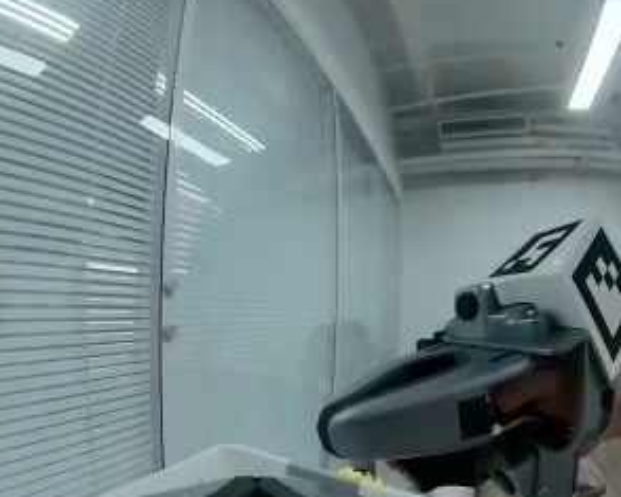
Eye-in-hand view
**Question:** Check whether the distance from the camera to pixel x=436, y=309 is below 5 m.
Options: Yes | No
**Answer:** Yes

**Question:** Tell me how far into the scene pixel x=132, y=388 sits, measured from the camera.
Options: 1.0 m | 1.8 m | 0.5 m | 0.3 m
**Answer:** 0.5 m

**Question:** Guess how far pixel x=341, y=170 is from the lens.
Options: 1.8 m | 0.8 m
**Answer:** 1.8 m

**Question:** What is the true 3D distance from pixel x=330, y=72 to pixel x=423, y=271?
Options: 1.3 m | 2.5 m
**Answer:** 2.5 m

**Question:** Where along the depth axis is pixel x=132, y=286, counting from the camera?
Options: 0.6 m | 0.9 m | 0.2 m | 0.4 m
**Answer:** 0.6 m

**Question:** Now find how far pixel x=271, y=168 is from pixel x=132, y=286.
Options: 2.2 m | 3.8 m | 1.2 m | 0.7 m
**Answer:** 0.7 m

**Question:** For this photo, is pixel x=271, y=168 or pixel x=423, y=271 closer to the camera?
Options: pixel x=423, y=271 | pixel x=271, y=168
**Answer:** pixel x=271, y=168

